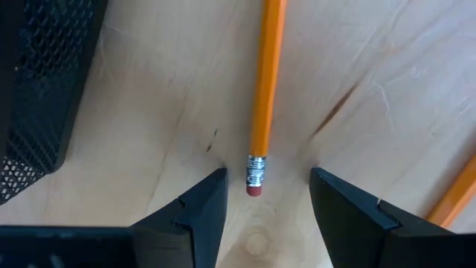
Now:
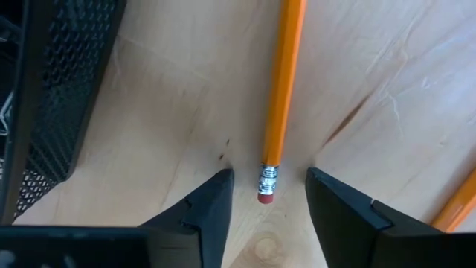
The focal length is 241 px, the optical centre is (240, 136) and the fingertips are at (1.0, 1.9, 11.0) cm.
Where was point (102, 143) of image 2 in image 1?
[89, 134]
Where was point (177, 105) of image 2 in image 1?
[164, 94]
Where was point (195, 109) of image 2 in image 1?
[182, 98]
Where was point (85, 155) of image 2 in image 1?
[73, 146]
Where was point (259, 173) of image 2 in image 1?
[247, 164]
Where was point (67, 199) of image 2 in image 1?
[56, 191]
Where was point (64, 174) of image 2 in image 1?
[51, 165]
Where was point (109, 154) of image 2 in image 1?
[97, 146]
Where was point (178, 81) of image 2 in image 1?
[165, 70]
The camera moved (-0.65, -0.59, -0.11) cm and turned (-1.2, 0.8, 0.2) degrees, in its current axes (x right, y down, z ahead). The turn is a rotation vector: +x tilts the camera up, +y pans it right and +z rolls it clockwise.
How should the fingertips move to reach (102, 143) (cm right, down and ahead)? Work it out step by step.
Same point in image 1: (89, 134)
Lens distortion: small
Corrected for the turn = (89, 134) rotated by (1.2, -0.8, -0.2) degrees = (84, 129)
Parallax in x = 84 - 102 = -18 px
Pixels from centre = 84 - 240 = -156 px
Depth = (focal length · move right - pixels from centre · move ahead) / parallax = (241 · (-0.65) - (-156) · (-0.11)) / (-18) = (-156.65 - 17.16) / (-18) = -173.81 / (-18) = 9.7 cm
Right of the camera = (x - centre x) · depth / focal length = (102 - 240) · 9.7 / 241 = -5.6 cm
Down from the camera = (y - centre y) · depth / focal length = (143 - 136) · 9.7 / 241 = 0.3 cm
Offset = (right, down, depth) - fingertips = (-5.6, 0.3, 9.7) - (1.0, 1.9, 11.0) = (-6.6, -1.6, -1.3) cm
Would the fingertips close on that exact spot? no
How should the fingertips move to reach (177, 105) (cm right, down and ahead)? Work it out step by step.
Same point in image 1: (164, 94)
Lens distortion: small
Corrected for the turn = (164, 94) rotated by (1.2, -0.8, -0.2) degrees = (160, 89)
Parallax in x = 160 - 177 = -17 px
Pixels from centre = 160 - 240 = -80 px
Depth = (focal length · move right - pixels from centre · move ahead) / parallax = (241 · (-0.65) - (-80) · (-0.11)) / (-17) = (-156.65 - 8.8) / (-17) = -165.45 / (-17) = 9.7 cm
Right of the camera = (x - centre x) · depth / focal length = (177 - 240) · 9.7 / 241 = -2.5 cm
Down from the camera = (y - centre y) · depth / focal length = (105 - 136) · 9.7 / 241 = -1.2 cm
Offset = (right, down, depth) - fingertips = (-2.5, -1.2, 9.7) - (1.0, 1.9, 11.0) = (-3.5, -3.1, -1.3) cm
Would the fingertips close on that exact spot? no
